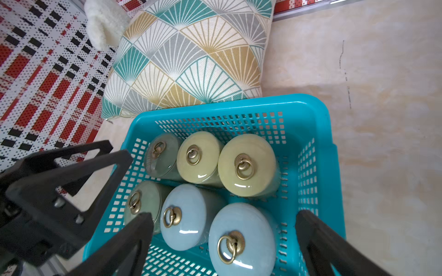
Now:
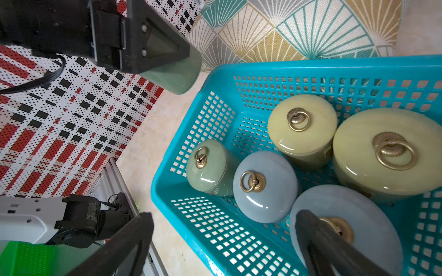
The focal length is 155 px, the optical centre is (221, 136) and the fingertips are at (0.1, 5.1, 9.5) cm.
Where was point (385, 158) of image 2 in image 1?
[242, 172]
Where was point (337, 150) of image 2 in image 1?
[220, 174]
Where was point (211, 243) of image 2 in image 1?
out of view
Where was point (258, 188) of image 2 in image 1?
[178, 220]
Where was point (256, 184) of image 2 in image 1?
[174, 218]
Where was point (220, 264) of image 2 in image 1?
out of view
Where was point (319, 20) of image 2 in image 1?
[202, 76]
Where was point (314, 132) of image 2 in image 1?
[204, 163]
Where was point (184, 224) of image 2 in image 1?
out of view
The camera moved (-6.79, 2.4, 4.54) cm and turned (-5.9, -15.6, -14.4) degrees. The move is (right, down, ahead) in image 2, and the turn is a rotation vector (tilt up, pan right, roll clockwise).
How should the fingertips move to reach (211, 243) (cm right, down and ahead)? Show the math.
In image 1: out of view, so can't triangulate
Depth: about 18.6 cm
Right of the camera: about -1.2 cm
Down from the camera: about 12.1 cm
Offset = (right, down, depth) - fingertips = (-1.2, 12.1, 18.6) - (0.1, 5.1, 9.5) = (-1.3, 7.0, 9.1) cm
Is that point where the fingertips would close? no
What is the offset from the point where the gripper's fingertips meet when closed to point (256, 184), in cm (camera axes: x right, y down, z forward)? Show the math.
In image 1: (174, 218)
Lens distortion: small
With the camera's turn undone = (174, 218) rotated by (5.9, 15.6, 14.4) degrees = (203, 187)
Disparity in x = 203 - 256 = -53 px
Pixels from centre = 203 - 221 = -18 px
Depth = (focal length * move right - pixels from centre * move ahead) / disparity = (155 * (-6.79) - (-18) * 4.54) / (-53) = (-1052.45 - (-81.72)) / (-53) = -970.73 / (-53) = 18.3 cm
Right of the camera: about 4.2 cm
Down from the camera: about 5.3 cm
Offset = (right, down, depth) - fingertips = (4.2, 5.3, 18.3) - (0.1, 5.1, 9.5) = (4.1, 0.2, 8.8) cm
Is that point where the fingertips would close? no
